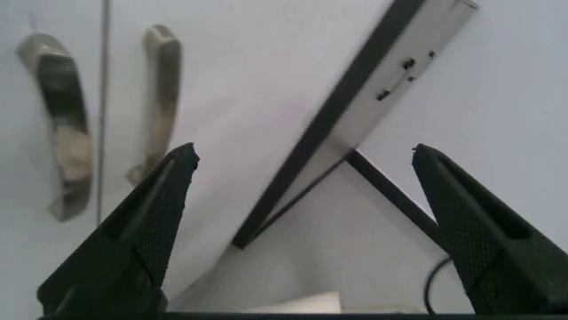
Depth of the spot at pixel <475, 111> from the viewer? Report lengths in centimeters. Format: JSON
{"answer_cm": 94.0}
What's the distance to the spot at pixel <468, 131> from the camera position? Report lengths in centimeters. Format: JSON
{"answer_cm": 98.8}
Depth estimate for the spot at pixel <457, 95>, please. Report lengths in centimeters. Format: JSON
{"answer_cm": 94.2}
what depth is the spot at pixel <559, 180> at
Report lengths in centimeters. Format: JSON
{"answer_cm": 86.6}
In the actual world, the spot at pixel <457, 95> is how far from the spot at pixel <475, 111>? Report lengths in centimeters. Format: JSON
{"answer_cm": 7.9}
